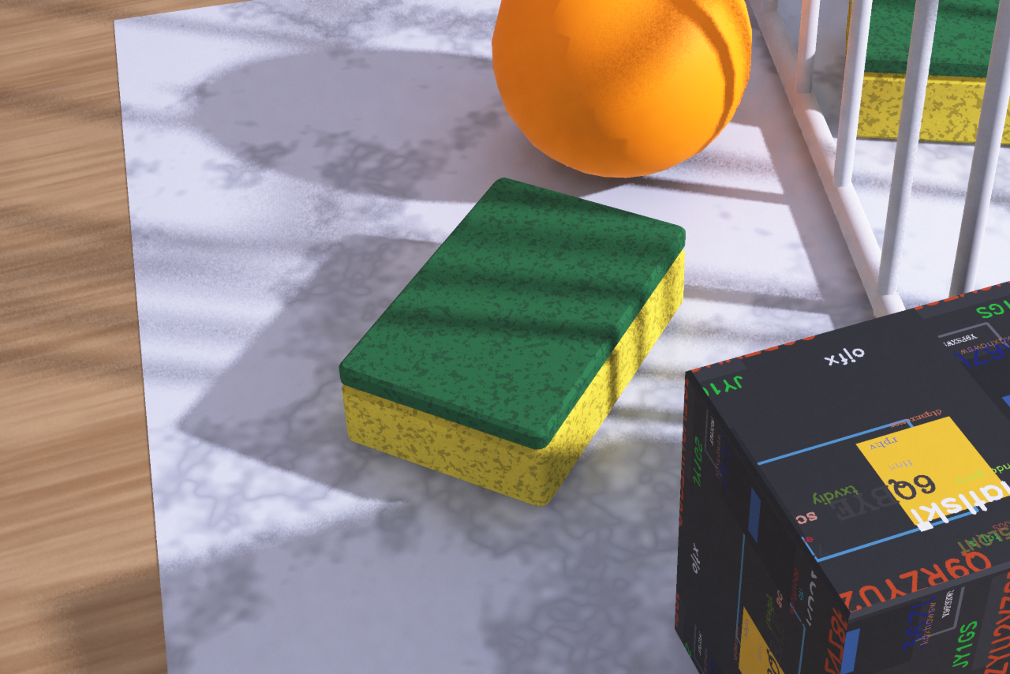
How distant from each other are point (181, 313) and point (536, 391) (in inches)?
4.71

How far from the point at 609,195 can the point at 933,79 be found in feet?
0.331

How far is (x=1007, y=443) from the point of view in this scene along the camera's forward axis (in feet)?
1.027

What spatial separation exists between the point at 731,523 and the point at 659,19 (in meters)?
0.183

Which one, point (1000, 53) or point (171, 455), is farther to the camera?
point (171, 455)

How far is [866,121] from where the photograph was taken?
20.34 inches

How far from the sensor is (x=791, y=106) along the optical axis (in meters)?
0.529

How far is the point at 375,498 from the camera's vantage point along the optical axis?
41.9cm

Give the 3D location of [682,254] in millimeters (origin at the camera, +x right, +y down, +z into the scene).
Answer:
(47, -22, 455)

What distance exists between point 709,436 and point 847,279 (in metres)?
0.160

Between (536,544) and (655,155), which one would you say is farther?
(655,155)

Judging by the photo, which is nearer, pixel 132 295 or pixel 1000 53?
pixel 1000 53

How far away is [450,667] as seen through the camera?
0.380m

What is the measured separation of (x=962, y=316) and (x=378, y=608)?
14.7 cm

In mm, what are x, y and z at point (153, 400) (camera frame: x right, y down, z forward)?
(-92, 17, 448)

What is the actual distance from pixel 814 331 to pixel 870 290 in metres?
0.019

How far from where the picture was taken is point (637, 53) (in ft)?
1.523

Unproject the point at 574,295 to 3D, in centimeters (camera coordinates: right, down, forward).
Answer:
(1.7, -1.0, 43.2)

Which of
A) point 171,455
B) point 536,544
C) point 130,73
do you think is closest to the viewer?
point 536,544

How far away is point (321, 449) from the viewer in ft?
1.417

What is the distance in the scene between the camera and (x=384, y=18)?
0.586m

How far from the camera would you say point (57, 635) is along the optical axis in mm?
391

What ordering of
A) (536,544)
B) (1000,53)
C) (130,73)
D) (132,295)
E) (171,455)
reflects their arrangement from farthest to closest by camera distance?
1. (130,73)
2. (132,295)
3. (171,455)
4. (536,544)
5. (1000,53)
